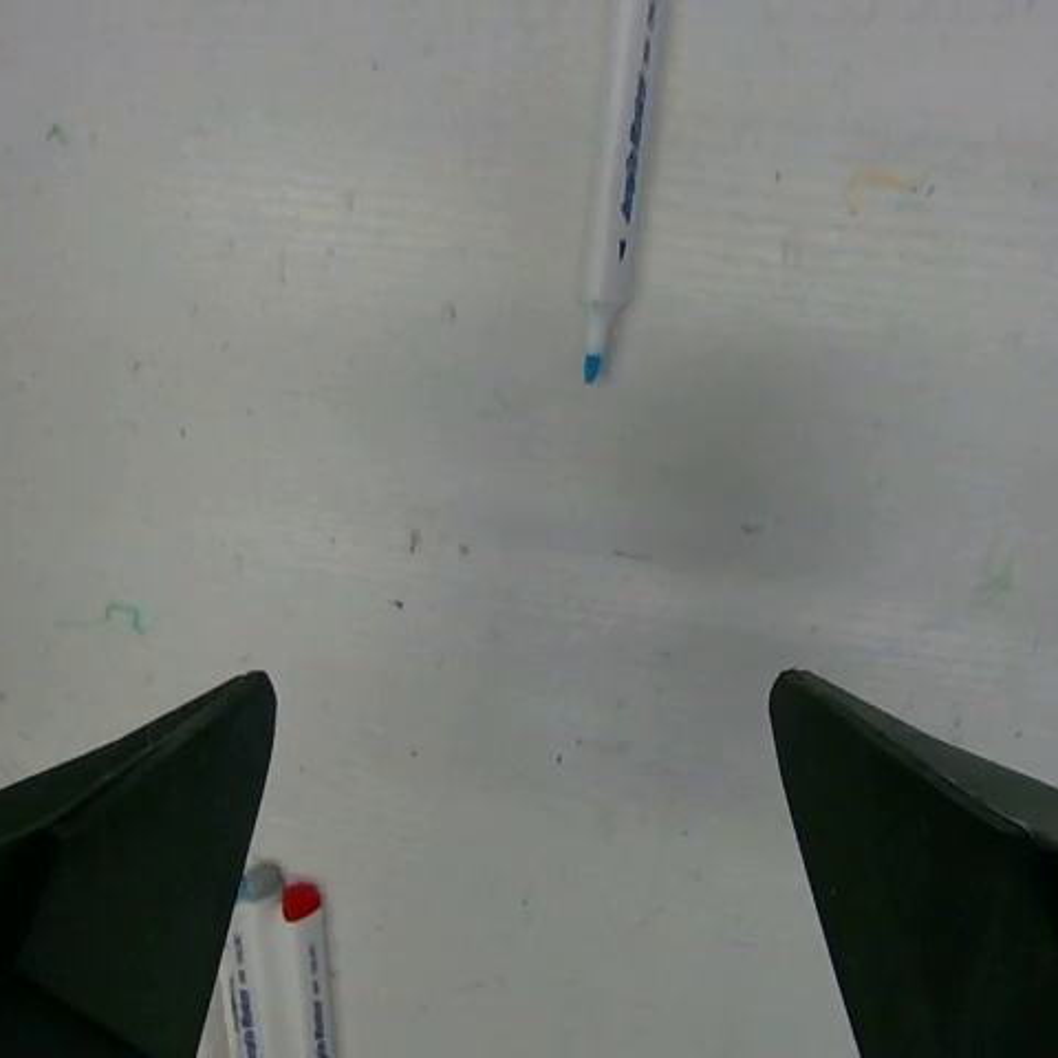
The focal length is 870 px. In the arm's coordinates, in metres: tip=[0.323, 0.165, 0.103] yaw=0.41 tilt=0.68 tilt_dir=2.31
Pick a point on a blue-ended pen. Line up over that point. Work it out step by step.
Blue-ended pen: pixel (631, 82)
Where the gripper would land: (612, 529)
Offset right in the picture ≈ 0.004 m
Offset up in the picture ≈ 0.112 m
Picture right, in the arm's axes = (cos(yaw), sin(yaw)) = (cos(0.41), sin(0.41)) = (0.917, 0.399)
Picture up, in the arm's axes = (-sin(yaw), cos(yaw)) = (-0.399, 0.917)
Move = offset right * picture right + offset up * picture up = 0.004 * (0.917, 0.399) + 0.112 * (-0.399, 0.917) = (-0.041, 0.104) m
Goal = tip + move = (0.323, 0.165) + (-0.041, 0.104) = (0.282, 0.269) m
Length of the move = sqrt((-0.041)^2 + 0.104^2) = 0.112 m
Already lined up (within 0.02 m)? 0.112 >= 0.02, so no
